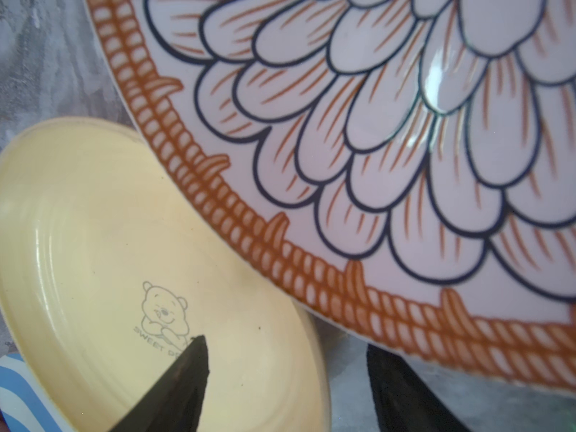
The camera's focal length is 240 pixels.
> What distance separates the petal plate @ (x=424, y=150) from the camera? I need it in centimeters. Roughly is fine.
7 centimeters.
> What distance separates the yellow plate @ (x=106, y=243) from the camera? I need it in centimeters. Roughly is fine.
13 centimeters.
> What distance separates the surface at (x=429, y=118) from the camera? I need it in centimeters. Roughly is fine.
7 centimeters.
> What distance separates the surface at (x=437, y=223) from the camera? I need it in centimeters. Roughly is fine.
7 centimeters.
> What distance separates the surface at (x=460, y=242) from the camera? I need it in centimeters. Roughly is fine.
7 centimeters.
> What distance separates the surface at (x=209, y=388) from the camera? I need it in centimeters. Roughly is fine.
14 centimeters.
